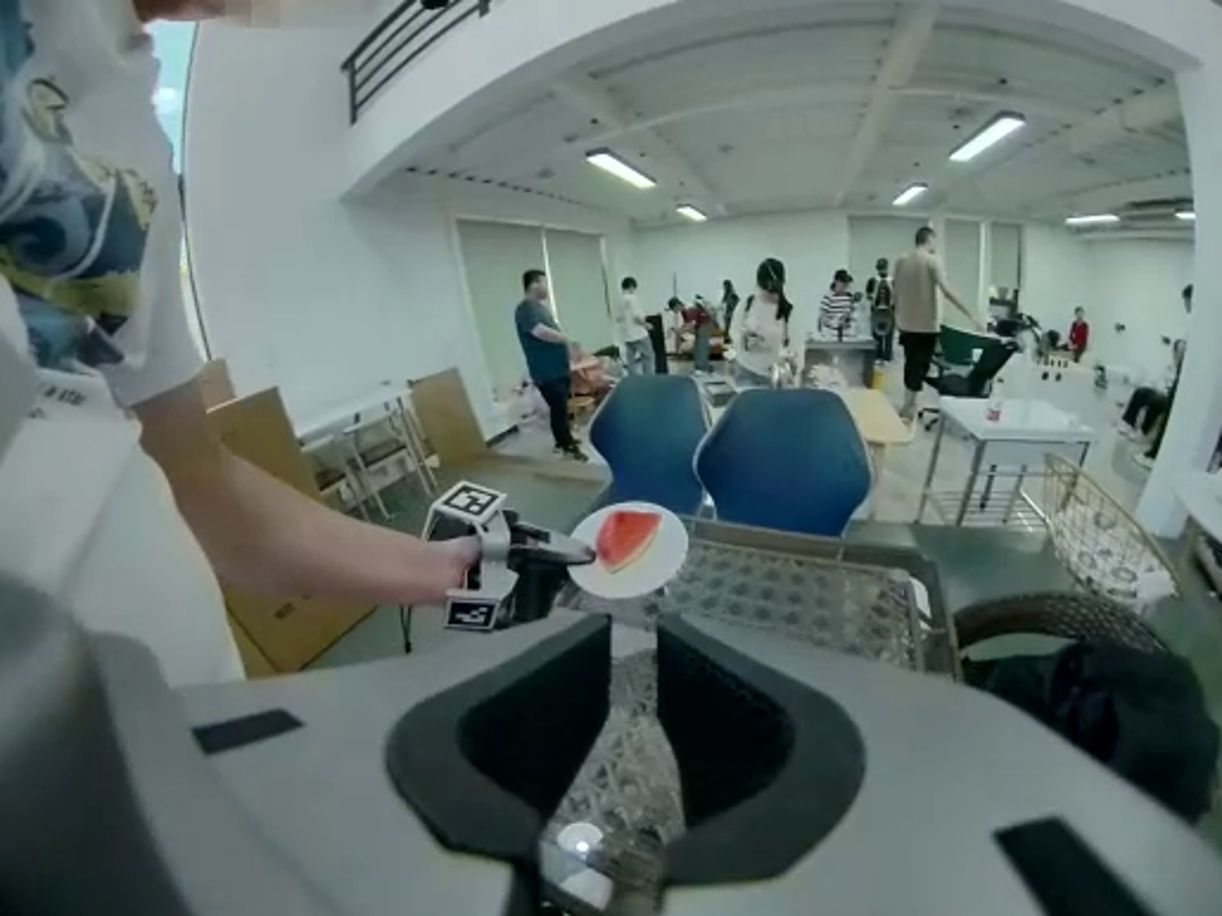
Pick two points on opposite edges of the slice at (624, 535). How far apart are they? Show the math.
Physical size ≈ 8.1 cm
Edge pixels: (601, 559), (648, 512)
Apparent size = √((648 − 601)² + (559 − 512)²) = 66 px
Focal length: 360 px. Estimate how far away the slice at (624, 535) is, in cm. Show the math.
Depth = focal length × physical size / apparent size = 360 × 8.1 / 66 = 44.2 cm
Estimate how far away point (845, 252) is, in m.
4.777
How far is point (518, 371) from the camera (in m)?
4.134
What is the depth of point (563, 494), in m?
2.355
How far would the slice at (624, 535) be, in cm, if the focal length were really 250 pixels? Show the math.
Depth = focal length × physical size / apparent size = 250 × 8.1 / 66 = 30.7 cm
